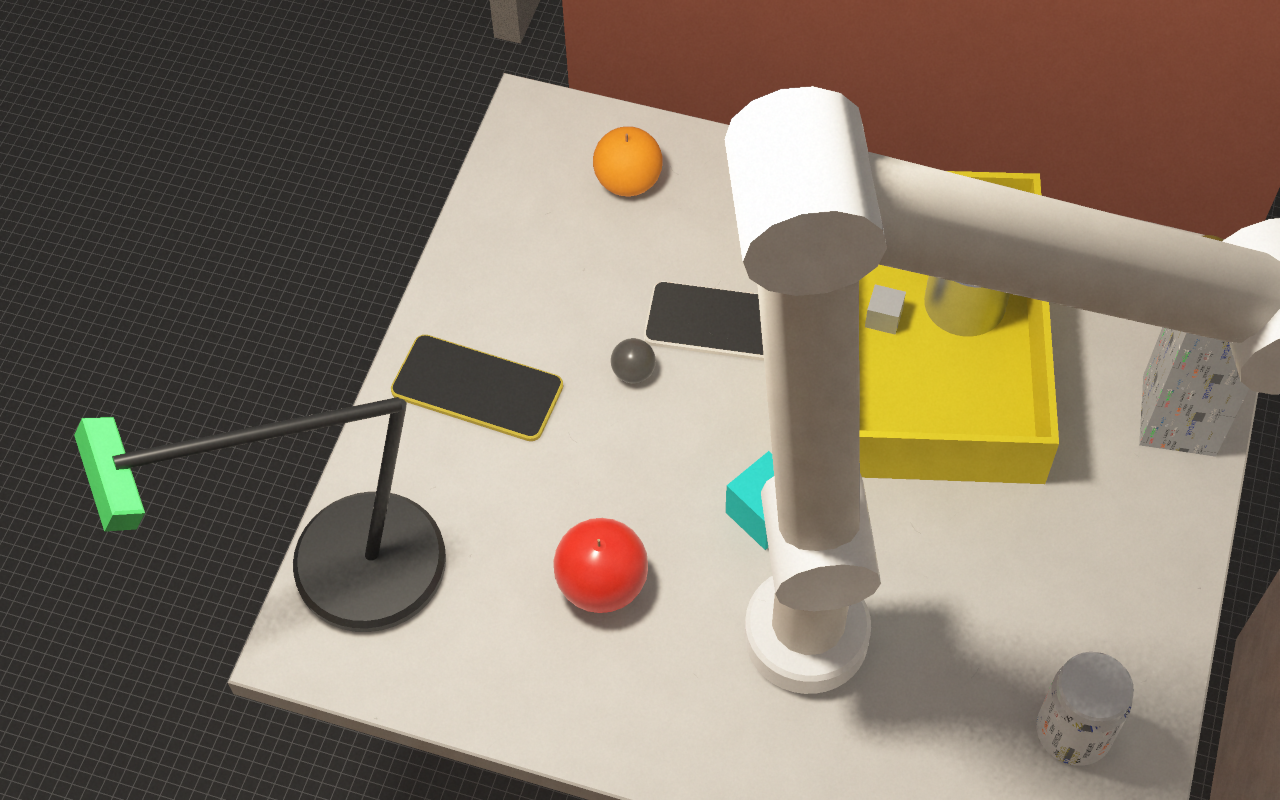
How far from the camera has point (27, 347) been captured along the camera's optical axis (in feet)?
9.346

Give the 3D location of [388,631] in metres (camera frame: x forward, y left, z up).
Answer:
(1.667, 0.222, -0.205)

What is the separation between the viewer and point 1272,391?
1287mm

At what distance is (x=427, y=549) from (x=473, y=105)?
4.982 ft

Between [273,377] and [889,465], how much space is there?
4.414ft

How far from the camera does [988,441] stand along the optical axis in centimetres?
166.9

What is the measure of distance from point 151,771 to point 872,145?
4.085 feet

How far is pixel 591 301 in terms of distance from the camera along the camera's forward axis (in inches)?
72.60

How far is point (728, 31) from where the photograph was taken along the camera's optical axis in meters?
2.147

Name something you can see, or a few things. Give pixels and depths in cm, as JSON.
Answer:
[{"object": "cube", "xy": [885, 309], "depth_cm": 179.3}, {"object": "jar", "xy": [1085, 708], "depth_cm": 151.0}]

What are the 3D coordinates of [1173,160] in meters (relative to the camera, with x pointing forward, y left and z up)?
(2.102, -0.594, 0.267)

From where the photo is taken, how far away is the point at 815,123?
1.075m

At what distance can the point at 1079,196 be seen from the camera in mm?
2201

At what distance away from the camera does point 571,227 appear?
1891mm

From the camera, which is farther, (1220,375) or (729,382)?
(729,382)

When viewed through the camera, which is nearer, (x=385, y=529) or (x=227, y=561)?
(x=385, y=529)

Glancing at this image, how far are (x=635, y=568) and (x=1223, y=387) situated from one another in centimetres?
53.6

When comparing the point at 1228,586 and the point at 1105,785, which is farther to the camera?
the point at 1228,586
